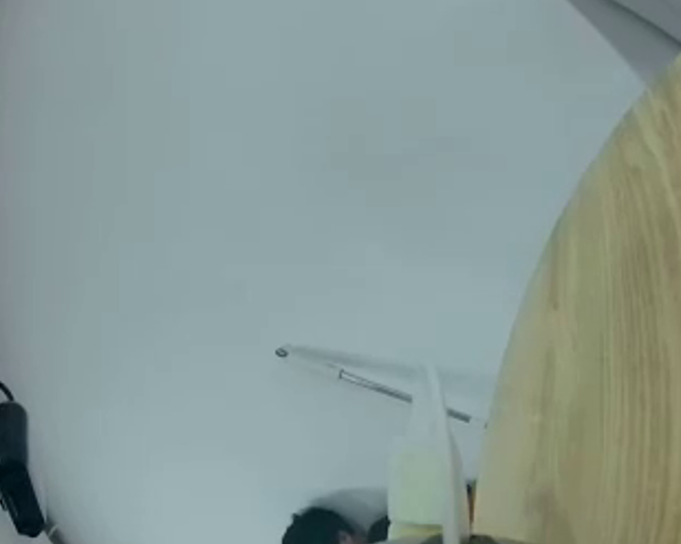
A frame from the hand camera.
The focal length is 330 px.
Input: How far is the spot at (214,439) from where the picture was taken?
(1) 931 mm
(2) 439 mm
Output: 1
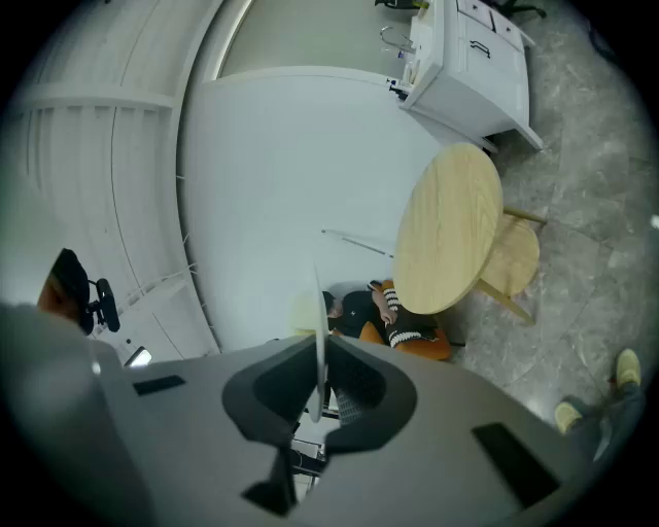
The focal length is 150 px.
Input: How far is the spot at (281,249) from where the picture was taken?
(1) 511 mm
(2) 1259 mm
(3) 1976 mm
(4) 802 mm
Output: 2
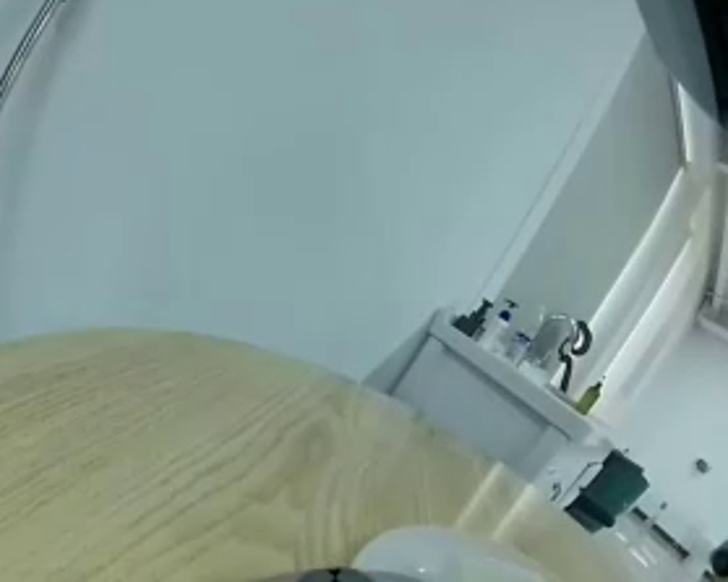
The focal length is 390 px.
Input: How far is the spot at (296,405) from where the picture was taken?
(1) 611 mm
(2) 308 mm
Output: 2
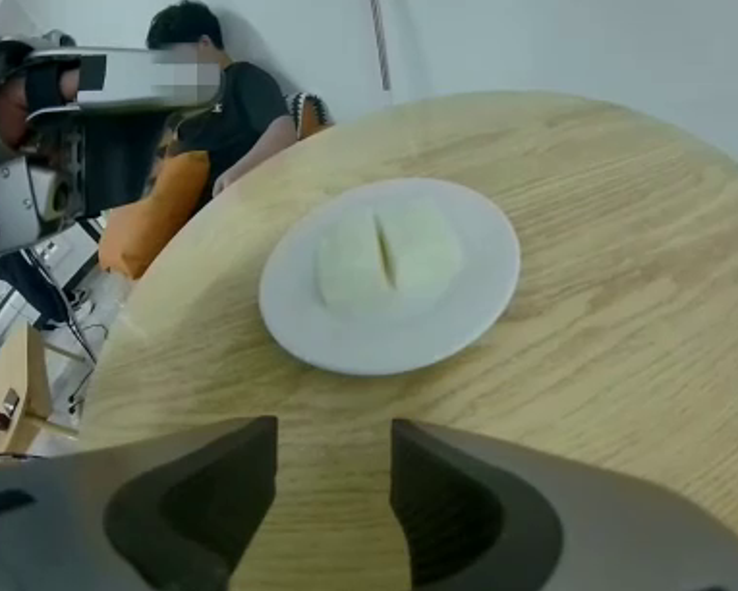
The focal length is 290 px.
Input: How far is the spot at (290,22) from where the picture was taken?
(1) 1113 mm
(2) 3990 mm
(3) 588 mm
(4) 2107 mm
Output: 3
